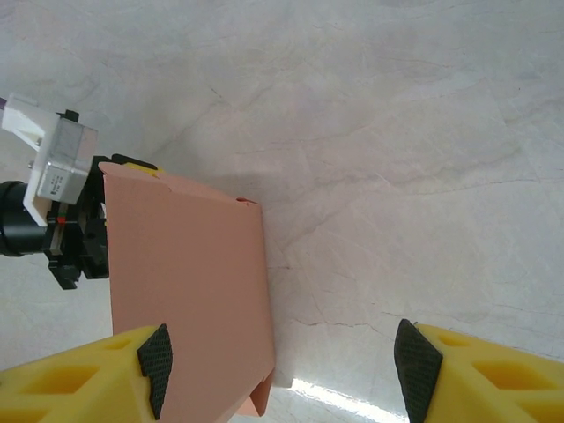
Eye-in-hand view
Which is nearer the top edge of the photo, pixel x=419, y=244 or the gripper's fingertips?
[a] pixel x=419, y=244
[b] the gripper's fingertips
[a]
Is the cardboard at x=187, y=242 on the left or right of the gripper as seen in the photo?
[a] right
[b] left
[b]
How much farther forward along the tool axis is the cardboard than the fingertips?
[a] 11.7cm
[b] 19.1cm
[a]
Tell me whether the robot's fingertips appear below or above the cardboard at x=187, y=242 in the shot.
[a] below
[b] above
[a]
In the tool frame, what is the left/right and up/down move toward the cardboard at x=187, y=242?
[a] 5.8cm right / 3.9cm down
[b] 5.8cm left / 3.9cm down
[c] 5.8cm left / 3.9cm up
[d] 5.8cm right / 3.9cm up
[b]
